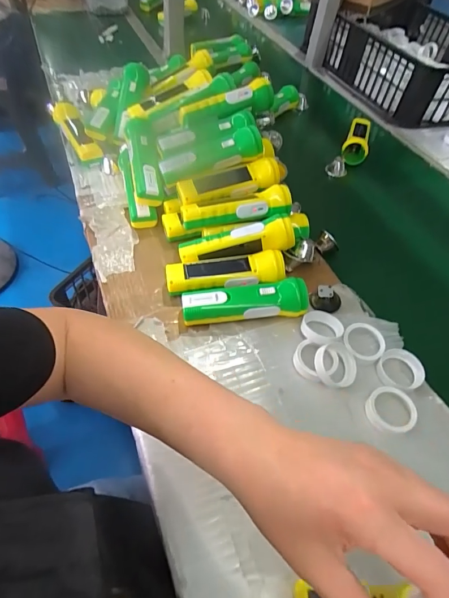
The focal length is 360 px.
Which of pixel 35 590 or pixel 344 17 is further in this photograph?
pixel 344 17

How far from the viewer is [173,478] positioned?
1.195ft

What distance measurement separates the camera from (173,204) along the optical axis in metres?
0.573

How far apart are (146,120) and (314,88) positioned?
715 mm

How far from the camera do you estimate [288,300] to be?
1.565 feet

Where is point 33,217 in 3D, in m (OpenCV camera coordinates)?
(-0.928, -0.396, 1.766)

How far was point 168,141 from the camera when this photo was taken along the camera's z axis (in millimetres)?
585

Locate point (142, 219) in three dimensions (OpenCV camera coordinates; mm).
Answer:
(-129, -127, 576)

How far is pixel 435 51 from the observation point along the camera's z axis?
3.818 feet

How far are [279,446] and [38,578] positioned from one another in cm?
14.5

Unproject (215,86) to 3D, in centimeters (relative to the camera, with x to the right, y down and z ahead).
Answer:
(-1.5, -37.4, 63.9)

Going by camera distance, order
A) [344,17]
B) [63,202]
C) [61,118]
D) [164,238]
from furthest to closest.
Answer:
[63,202] → [344,17] → [61,118] → [164,238]

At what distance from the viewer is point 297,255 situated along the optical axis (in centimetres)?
54.7

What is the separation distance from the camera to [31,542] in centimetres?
19.7

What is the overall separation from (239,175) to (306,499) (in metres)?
0.502

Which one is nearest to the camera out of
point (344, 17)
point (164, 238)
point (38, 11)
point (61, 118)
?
point (164, 238)

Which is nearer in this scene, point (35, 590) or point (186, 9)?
point (35, 590)

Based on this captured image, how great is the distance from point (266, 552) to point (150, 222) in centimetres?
46.2

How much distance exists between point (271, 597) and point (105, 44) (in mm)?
1437

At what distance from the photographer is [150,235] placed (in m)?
0.584

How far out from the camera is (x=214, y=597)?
0.311 meters

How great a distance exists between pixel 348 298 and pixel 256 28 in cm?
143.1

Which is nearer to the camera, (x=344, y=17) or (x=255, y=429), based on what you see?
(x=255, y=429)
